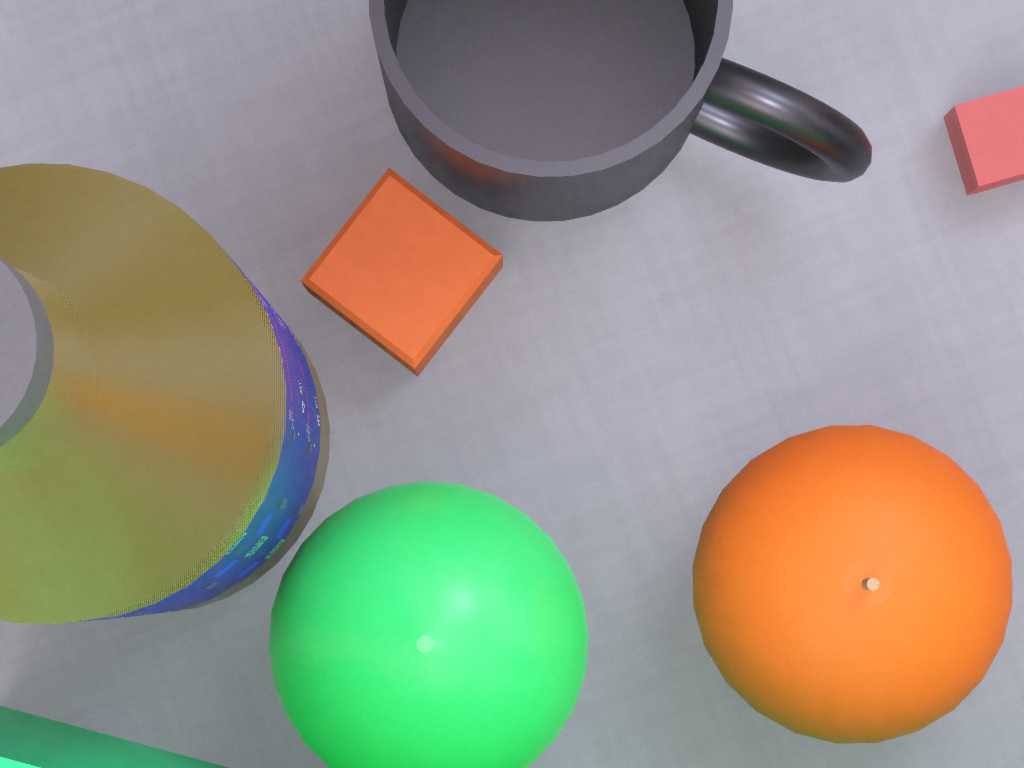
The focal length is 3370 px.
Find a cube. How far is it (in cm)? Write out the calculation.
Position in the image: (403, 272)
Edges: (344, 226), (462, 318)
Size in pixels = √((462 - 344)² + (318 - 226)²) = 150 px
Real size ≈ 3.2 cm
Depth = focal length × real size / size in pixels = 3370 × 3.2 / 150 = 71.9 cm
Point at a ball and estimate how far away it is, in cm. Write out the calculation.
Position in the image: (428, 633)
Edges: (270, 624), (586, 624)
Size in pixels = 586 - 270 = 316 px
Real size ≈ 6.5 cm
Depth = focal length × real size / size in pixels = 3370 × 6.5 / 316 = 69.3 cm
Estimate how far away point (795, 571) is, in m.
0.679
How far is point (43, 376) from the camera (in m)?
0.449
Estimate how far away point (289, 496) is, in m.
0.646
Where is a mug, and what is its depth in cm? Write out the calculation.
Position in the image: (588, 100)
Edges: (391, 111), (836, 111)
Size in pixels = 836 - 391 = 445 px
Real size ≈ 9.3 cm
Depth = focal length × real size / size in pixels = 3370 × 9.3 / 445 = 70.4 cm
